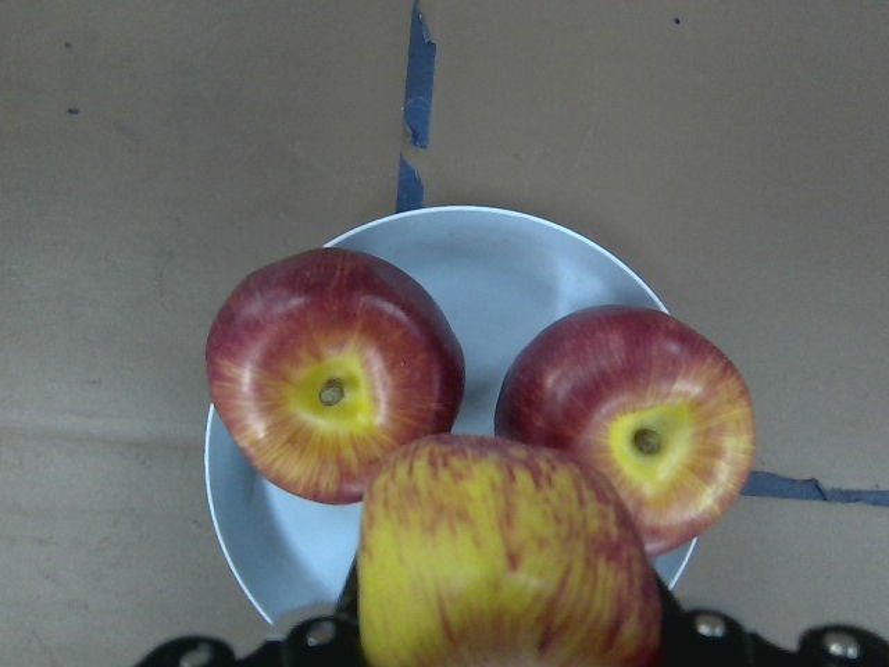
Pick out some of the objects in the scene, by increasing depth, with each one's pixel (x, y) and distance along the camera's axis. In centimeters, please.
blue tape: [417, 107], 23.9 cm
light blue bowl: [499, 278], 24.0 cm
blue tape: [410, 186], 24.1 cm
blue tape: [763, 484], 25.6 cm

